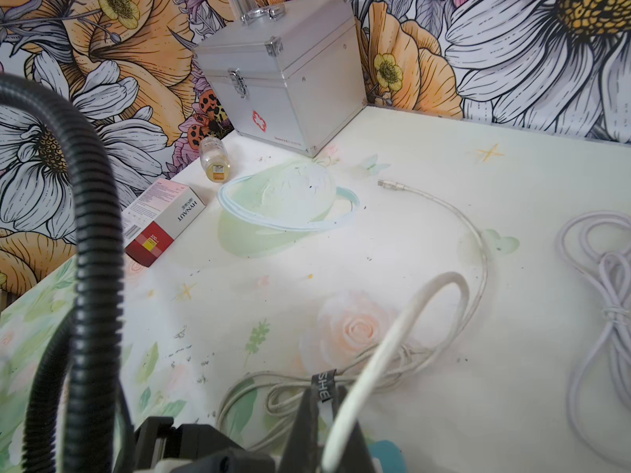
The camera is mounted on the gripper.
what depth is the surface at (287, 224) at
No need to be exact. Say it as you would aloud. Thirty-eight centimetres
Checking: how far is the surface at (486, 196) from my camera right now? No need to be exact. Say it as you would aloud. Thirty centimetres
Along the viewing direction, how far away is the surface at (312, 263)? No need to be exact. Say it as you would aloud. Thirty-two centimetres
